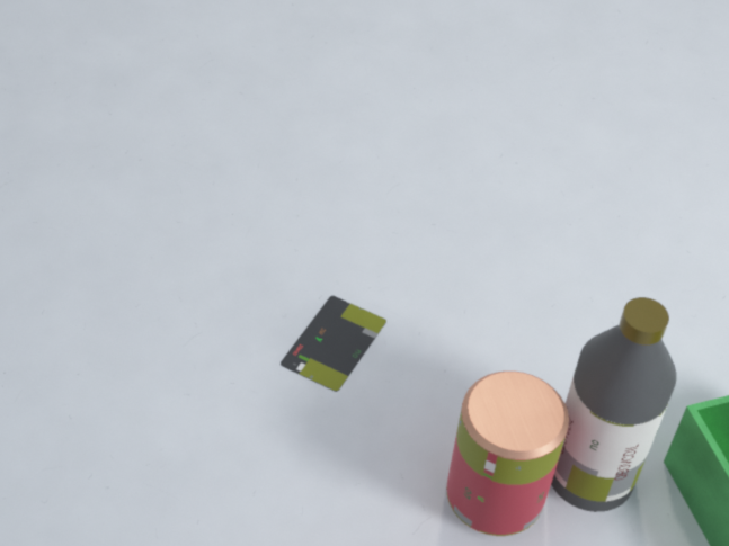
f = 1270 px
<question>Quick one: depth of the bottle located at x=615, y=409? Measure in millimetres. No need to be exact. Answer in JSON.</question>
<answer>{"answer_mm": 851}</answer>
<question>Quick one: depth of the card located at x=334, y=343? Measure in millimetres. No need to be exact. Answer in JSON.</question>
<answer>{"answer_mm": 1037}</answer>
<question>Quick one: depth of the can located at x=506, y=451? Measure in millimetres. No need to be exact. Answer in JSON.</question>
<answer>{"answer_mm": 848}</answer>
